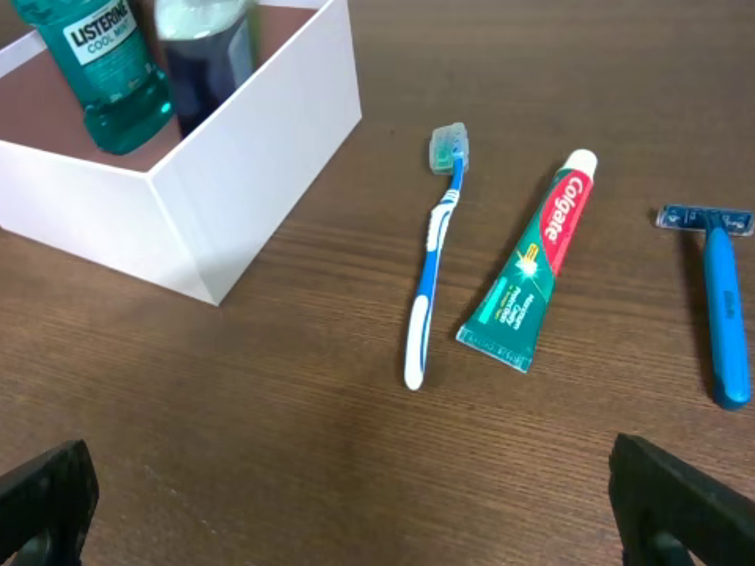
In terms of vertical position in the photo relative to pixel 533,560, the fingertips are further up.
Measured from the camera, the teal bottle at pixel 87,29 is 33cm away.
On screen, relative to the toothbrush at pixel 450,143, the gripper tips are lower.
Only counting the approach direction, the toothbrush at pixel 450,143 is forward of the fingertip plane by 26cm.
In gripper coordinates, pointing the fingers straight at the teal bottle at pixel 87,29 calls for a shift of 17cm left and 8cm up.
